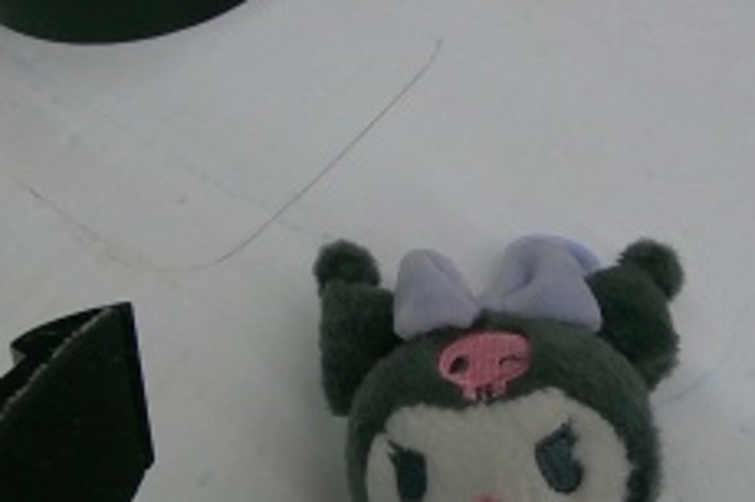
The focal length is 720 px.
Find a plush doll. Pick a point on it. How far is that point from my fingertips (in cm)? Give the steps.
Where the fingertips would meet: pixel (463, 342), depth ≈ 11.2 cm
Plush doll: pixel (487, 385), depth ≈ 13.4 cm
Ahead = object depth - fingertip depth = 13.4 - 11.2 = 2.2 cm
Right of the fingertips ≈ 0.6 cm
Down from the fingertips ≈ 0.9 cm
Total distance = sqrt(ahead^2 + right^2 + down^2) = sqrt(2.2^2 + 0.6^2 + 0.9^2) = 2.5 cm
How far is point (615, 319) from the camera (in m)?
0.160
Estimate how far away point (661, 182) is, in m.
0.221
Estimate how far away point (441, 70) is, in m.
0.250
